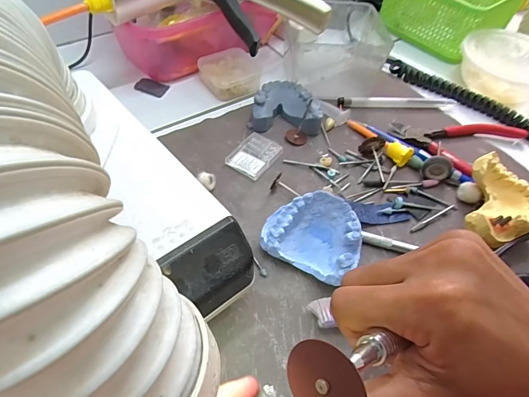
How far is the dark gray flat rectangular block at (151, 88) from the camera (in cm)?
38.7
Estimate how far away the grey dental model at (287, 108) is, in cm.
35.9
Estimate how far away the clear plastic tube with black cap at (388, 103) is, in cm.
38.9
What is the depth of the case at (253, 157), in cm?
33.2
